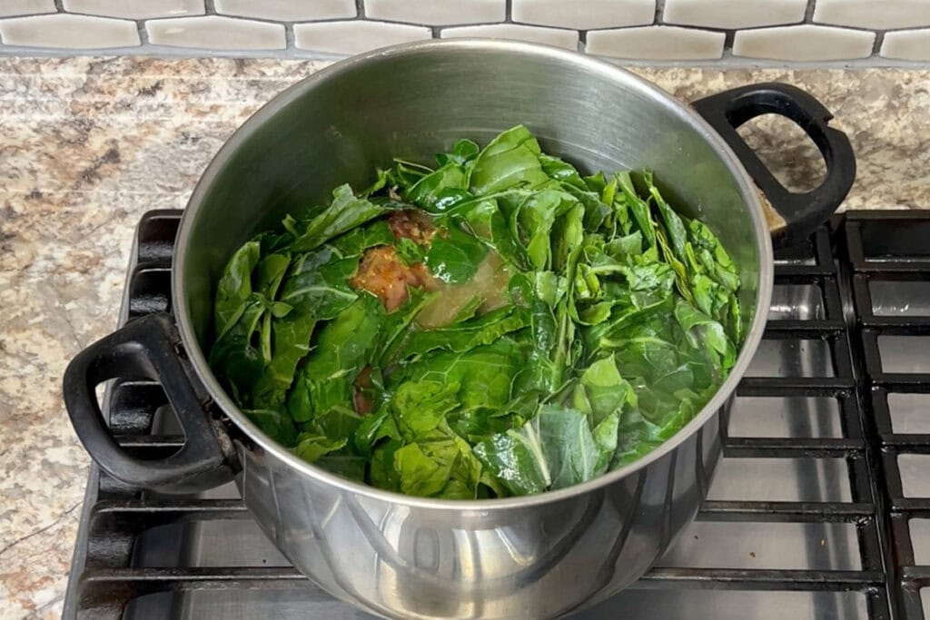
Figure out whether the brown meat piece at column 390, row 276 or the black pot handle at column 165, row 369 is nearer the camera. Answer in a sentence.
The black pot handle is nearer.

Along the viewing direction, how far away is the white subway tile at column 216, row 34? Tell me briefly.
About 80 centimetres.

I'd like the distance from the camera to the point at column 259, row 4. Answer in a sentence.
It's about 78 centimetres away.

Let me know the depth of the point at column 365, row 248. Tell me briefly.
77 centimetres.

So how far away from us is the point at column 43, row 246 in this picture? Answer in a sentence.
It's roughly 83 centimetres from the lens.

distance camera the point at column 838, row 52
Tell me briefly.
Around 80 centimetres.

